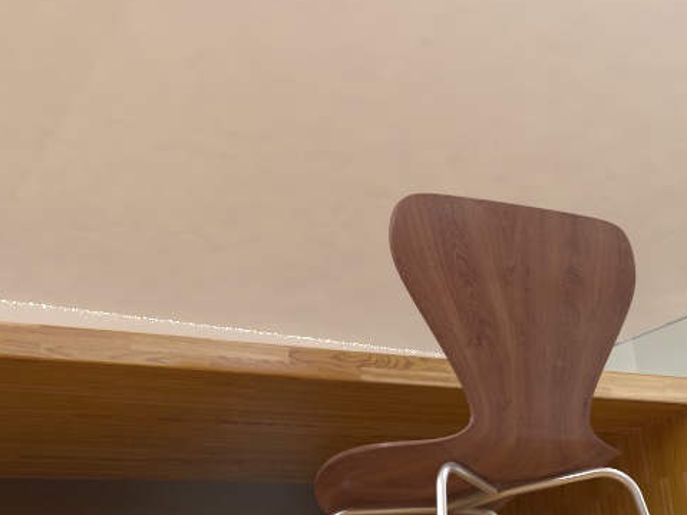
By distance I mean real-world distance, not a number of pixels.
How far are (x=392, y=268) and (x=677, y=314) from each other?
2.37 metres

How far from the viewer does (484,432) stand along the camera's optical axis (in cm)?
154

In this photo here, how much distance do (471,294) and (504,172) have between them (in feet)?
18.5

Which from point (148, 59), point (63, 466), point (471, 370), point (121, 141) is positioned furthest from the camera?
point (121, 141)

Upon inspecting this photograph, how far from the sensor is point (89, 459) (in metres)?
2.24

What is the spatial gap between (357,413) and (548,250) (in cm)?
57

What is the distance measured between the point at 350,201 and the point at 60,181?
165cm

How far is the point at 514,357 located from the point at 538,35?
14.6ft

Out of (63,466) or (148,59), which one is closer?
(63,466)

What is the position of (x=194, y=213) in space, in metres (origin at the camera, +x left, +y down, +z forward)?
(0.86, -0.26, 7.36)

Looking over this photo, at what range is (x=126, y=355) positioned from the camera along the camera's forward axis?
173 centimetres

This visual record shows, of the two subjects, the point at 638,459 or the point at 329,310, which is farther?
the point at 329,310

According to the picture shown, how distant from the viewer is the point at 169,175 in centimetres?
693

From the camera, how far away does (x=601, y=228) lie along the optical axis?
1711 millimetres

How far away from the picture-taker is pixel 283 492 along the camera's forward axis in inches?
102

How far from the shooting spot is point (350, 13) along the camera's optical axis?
5.66 m

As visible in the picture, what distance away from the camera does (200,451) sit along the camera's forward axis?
7.39 ft

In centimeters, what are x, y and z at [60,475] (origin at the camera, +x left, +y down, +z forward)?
(52, 40, 235)

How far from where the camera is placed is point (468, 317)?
1.56m

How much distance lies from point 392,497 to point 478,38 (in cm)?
440

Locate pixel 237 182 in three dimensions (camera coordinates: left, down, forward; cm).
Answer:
(59, -41, 706)

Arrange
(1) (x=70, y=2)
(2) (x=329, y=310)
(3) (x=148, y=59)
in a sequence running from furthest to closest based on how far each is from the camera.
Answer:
(2) (x=329, y=310)
(3) (x=148, y=59)
(1) (x=70, y=2)

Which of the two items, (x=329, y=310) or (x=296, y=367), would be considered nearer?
(x=296, y=367)
